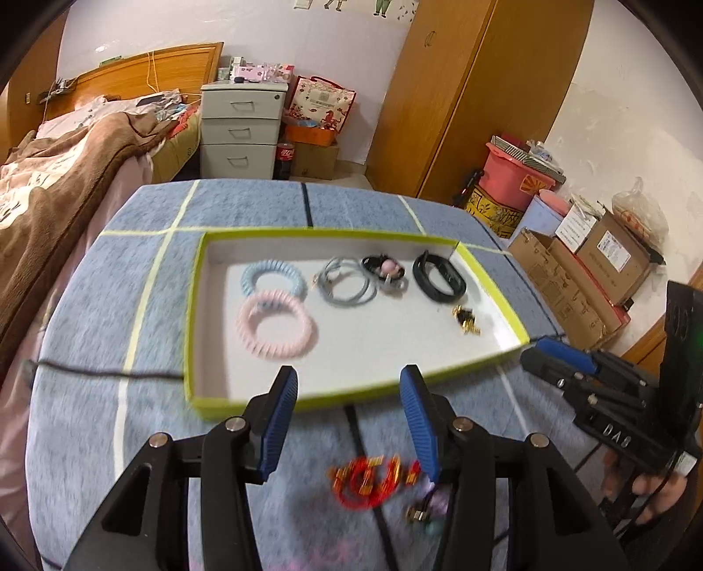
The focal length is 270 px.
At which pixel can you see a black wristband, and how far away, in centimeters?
[420, 272], 26.3 centimeters

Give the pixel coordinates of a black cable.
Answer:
(110, 374)

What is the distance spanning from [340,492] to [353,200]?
33.8 centimetres

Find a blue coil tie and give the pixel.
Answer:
(273, 267)

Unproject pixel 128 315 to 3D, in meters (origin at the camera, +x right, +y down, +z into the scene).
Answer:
(-0.173, 0.010, 0.163)

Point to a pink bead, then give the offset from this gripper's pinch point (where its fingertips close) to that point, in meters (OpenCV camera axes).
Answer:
[385, 268], offset (0.036, -0.068, 0.126)

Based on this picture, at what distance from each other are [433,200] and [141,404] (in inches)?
48.15

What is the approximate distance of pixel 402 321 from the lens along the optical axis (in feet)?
0.760

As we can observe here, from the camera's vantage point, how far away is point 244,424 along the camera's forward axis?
0.073m

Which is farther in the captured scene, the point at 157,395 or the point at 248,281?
the point at 248,281

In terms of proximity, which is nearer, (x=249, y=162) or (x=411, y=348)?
(x=411, y=348)

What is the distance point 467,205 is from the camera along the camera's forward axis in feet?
3.477

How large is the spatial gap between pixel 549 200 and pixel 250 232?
107.7cm

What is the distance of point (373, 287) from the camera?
249 mm

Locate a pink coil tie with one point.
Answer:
[275,352]

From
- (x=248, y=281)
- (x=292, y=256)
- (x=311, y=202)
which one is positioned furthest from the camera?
(x=311, y=202)

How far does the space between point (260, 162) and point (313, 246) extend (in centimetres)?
117.7

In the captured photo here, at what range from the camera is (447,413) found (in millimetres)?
84

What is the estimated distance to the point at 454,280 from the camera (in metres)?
0.276

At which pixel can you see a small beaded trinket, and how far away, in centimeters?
[429, 510], 12.6 centimeters

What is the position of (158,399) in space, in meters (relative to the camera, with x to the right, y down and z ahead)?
(-0.120, 0.061, 0.134)

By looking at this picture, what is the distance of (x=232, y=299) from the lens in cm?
20.2

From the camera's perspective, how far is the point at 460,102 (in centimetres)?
74.9
